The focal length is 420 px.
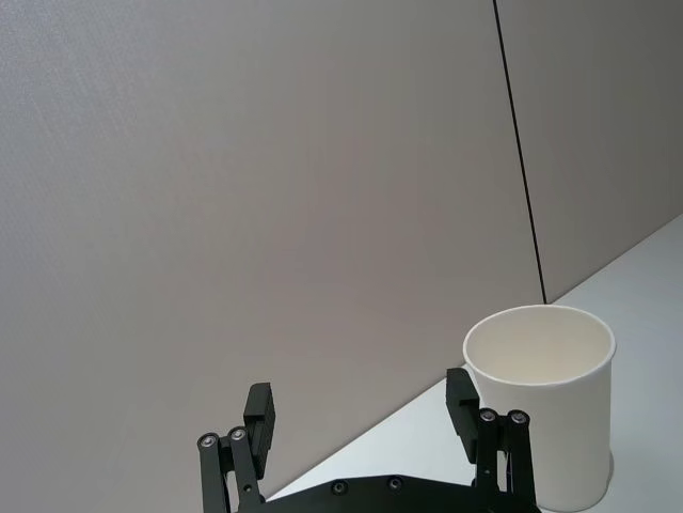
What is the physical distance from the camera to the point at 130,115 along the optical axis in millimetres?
274

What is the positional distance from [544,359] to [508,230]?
0.605 ft

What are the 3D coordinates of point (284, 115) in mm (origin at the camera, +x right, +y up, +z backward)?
(-45, 104, -322)

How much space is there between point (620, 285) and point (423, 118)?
312mm

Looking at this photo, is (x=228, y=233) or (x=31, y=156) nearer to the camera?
(x=31, y=156)

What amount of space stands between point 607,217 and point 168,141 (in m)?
0.509

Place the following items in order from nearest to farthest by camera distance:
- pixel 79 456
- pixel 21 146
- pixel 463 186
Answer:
pixel 21 146, pixel 79 456, pixel 463 186

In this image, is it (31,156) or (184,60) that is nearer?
(31,156)

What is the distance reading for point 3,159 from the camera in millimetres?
245

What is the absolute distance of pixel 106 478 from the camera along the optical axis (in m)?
0.284

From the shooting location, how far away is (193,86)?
0.953ft

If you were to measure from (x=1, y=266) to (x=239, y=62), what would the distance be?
0.202 meters

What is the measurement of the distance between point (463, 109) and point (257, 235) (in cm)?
23.4

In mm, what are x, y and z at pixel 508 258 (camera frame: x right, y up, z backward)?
(177, -8, -449)

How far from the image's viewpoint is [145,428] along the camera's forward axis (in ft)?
0.964

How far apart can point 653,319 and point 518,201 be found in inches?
6.83

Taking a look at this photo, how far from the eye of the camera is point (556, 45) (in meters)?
0.449

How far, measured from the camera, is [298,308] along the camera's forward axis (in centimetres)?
34.1

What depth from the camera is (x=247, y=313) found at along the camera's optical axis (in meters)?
0.322

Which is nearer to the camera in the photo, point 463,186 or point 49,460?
point 49,460

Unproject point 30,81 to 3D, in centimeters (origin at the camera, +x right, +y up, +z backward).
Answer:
(-18.6, 10.1, -24.8)

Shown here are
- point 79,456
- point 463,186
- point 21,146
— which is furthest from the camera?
point 463,186

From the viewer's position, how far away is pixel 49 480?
0.881 ft
